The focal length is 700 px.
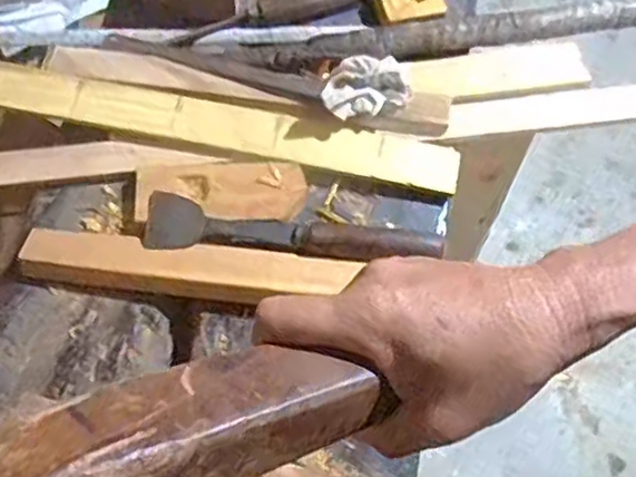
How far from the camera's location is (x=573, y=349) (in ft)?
0.900

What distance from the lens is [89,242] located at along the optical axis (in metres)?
0.637

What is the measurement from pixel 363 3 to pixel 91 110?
1.018ft

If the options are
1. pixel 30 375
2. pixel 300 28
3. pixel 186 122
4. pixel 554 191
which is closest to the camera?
pixel 30 375

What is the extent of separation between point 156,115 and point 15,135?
12.39 inches

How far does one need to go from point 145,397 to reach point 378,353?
92 millimetres

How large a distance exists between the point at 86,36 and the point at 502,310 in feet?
2.003

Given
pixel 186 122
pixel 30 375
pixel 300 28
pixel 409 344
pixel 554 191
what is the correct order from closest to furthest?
1. pixel 409 344
2. pixel 30 375
3. pixel 186 122
4. pixel 300 28
5. pixel 554 191

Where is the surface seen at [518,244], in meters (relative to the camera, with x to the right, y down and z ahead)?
(0.402, 0.012, 1.418)

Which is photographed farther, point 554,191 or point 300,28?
point 554,191

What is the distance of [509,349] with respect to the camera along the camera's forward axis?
0.271m

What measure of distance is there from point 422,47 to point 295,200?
213mm

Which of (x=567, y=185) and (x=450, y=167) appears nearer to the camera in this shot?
(x=450, y=167)

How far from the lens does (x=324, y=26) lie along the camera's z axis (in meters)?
0.758

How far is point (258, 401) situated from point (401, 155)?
45.9cm

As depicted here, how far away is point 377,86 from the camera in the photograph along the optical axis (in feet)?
2.244

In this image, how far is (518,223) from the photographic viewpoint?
1432 millimetres

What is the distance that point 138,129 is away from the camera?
26.25 inches

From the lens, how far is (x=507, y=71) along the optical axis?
2.409 ft

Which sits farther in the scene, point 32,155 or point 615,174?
point 615,174

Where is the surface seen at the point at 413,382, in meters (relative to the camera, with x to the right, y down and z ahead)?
(0.038, 0.057, 0.278)

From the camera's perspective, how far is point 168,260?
623 millimetres

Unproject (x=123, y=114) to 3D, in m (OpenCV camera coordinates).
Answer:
(-0.189, -0.120, 0.671)
